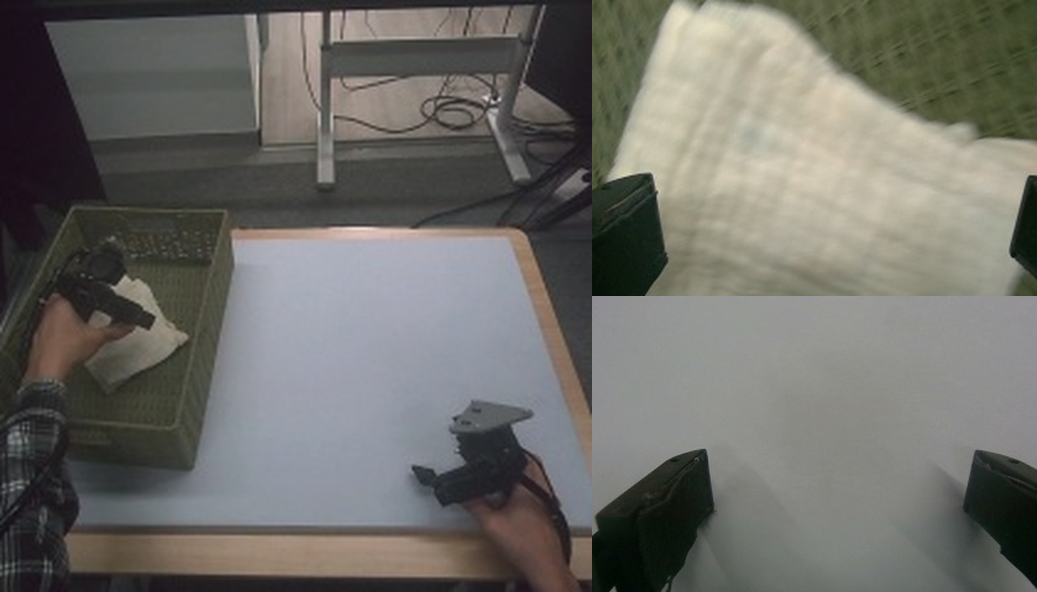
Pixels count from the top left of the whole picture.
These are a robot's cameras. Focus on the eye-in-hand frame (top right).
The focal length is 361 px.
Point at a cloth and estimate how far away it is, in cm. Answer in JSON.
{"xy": [819, 220], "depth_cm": 15.8}
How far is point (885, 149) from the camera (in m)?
0.158
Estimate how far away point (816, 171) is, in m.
0.159
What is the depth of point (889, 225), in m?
0.155
